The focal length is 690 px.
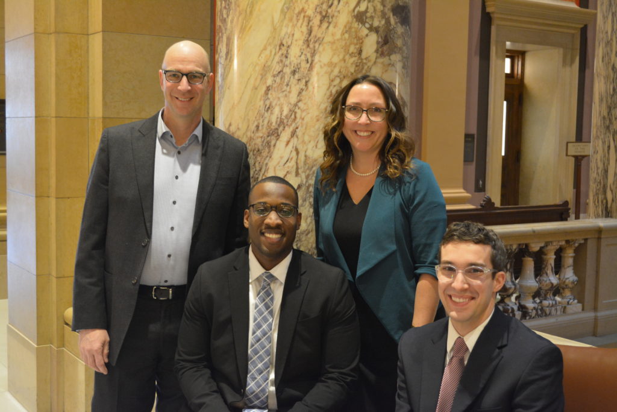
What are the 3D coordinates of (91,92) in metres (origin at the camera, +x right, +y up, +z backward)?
(-1.36, 0.71, -4.33)

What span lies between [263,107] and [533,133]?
9839 millimetres

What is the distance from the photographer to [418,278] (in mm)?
2385

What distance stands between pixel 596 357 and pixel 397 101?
106 centimetres

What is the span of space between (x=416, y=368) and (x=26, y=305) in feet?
11.1

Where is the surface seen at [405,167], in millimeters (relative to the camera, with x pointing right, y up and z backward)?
(332, 132, -2375)

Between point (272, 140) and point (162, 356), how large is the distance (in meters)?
0.96

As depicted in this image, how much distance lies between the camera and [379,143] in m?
2.43

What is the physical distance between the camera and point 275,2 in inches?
111

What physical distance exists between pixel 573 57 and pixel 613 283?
5966mm

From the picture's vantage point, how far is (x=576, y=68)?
1148 cm

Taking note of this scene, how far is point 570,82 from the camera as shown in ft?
37.7

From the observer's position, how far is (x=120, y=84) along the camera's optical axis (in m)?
4.27

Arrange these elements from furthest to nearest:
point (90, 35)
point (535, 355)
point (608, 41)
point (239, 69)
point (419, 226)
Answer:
point (608, 41) > point (90, 35) > point (239, 69) > point (419, 226) > point (535, 355)

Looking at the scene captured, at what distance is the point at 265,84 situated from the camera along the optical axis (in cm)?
286

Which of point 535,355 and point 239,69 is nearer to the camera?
point 535,355

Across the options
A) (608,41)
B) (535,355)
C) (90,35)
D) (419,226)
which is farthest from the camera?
(608,41)

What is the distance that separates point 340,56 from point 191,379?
1332 mm

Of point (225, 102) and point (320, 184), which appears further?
point (225, 102)

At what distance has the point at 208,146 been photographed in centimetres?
269

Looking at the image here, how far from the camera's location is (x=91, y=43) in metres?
4.32

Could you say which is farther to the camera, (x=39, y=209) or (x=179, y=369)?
(x=39, y=209)

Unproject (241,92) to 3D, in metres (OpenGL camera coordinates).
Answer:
(-0.29, 0.49, -2.96)
